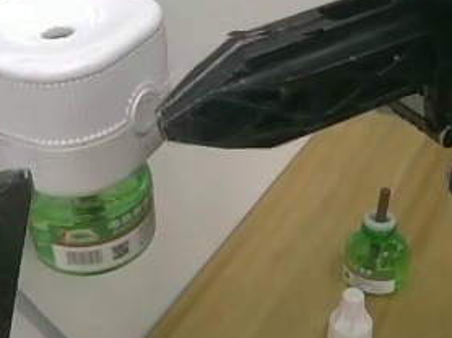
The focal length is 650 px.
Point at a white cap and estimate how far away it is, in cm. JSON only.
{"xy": [350, 333], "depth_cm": 39.4}
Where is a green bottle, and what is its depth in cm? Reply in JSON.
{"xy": [376, 249], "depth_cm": 42.0}
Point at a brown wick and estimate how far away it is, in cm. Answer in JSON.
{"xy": [379, 216], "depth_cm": 41.3}
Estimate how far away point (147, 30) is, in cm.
16.8
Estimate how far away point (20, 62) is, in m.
0.160
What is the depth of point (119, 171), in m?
0.172
